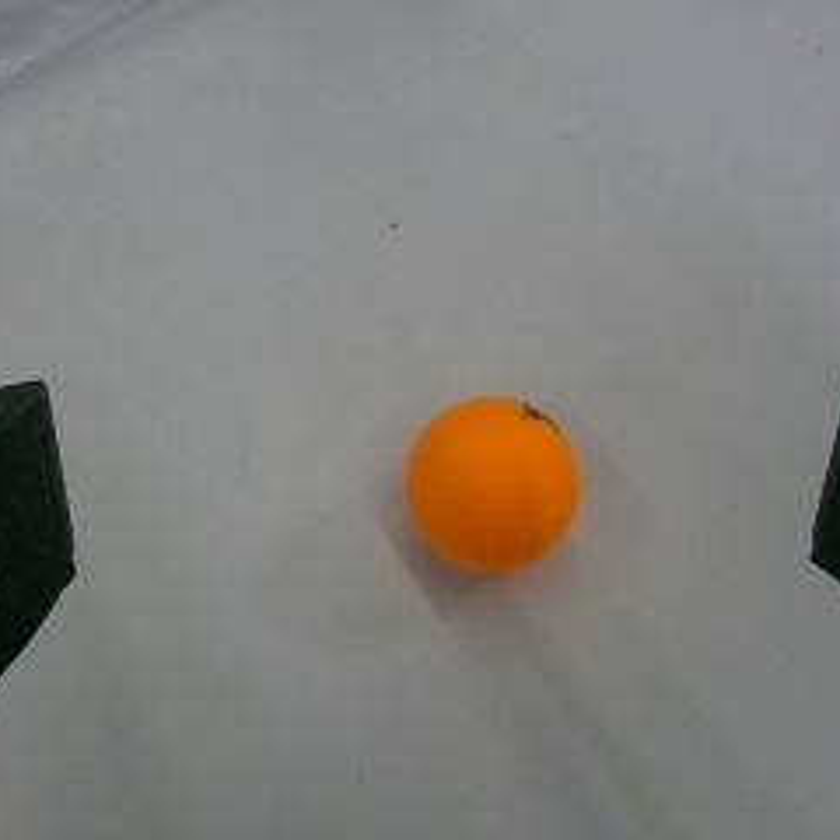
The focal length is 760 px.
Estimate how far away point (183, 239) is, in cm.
24.0
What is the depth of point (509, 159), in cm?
24.7
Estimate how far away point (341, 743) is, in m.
0.17
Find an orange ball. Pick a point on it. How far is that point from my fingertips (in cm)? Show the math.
Where the fingertips would meet: pixel (447, 464), depth ≈ 11.2 cm
Orange ball: pixel (495, 463), depth ≈ 16.4 cm
Ahead = object depth - fingertip depth = 16.4 - 11.2 = 5.2 cm
Right of the fingertips ≈ 1.4 cm
Down from the fingertips ≈ 0.3 cm
Straight-line distance = sqrt(ahead^2 + right^2 + down^2) = sqrt(5.2^2 + 1.4^2 + 0.3^2) = 5.4 cm
